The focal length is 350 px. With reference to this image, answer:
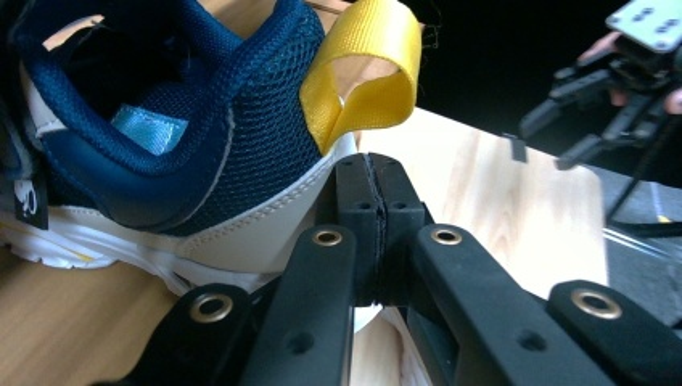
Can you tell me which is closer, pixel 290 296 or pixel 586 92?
pixel 290 296

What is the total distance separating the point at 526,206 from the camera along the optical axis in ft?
1.471

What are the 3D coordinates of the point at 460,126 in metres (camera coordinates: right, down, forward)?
(0.183, -0.103, 0.534)

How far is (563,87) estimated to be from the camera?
1.157ft

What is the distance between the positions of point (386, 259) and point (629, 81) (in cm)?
36.1

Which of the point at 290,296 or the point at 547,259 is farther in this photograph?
the point at 547,259

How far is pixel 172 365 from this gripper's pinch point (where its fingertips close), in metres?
0.071

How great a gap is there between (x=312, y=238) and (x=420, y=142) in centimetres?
45.0

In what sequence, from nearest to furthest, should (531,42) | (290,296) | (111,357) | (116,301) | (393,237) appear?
(290,296) < (393,237) < (111,357) < (116,301) < (531,42)

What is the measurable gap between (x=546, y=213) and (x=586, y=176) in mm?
112

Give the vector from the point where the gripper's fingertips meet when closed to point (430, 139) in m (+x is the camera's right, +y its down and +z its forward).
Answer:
(0.125, -0.074, 0.402)

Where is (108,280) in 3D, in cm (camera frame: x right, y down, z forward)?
(-22.0, 8.3, 32.8)

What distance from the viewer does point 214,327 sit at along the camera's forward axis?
0.187 ft

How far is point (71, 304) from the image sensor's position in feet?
1.021

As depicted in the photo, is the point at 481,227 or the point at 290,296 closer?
the point at 290,296

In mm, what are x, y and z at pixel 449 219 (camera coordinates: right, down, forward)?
(131, 32, 421)

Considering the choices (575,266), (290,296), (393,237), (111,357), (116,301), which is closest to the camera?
(290,296)

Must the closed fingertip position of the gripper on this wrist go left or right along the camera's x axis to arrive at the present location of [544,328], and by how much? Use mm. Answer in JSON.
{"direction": "right", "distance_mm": 26}

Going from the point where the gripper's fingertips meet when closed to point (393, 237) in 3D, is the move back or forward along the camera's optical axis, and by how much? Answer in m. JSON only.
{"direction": "back", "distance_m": 0.020}

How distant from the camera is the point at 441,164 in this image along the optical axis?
1.573ft

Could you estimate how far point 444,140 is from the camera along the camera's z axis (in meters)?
0.512

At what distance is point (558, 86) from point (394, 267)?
362 mm

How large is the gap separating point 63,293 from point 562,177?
600 mm

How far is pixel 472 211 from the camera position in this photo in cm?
43.4

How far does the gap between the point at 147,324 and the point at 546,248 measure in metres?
0.431

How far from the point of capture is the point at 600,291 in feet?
0.202

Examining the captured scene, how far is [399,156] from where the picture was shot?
480 mm
